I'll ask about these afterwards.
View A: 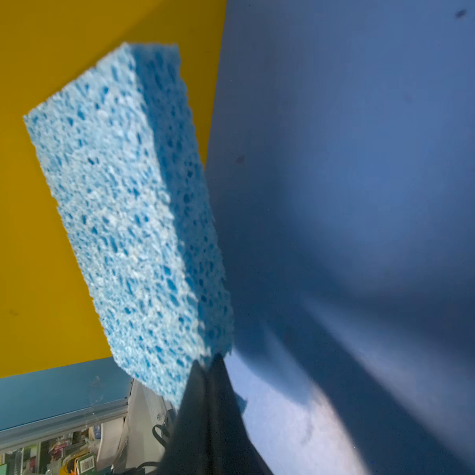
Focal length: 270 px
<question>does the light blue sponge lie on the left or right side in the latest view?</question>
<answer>Left</answer>
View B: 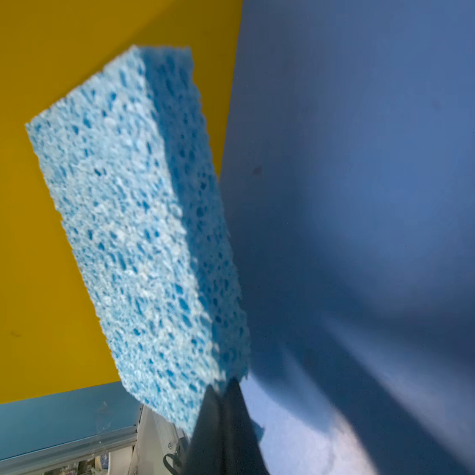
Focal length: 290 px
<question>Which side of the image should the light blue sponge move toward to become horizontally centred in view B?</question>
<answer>Right</answer>
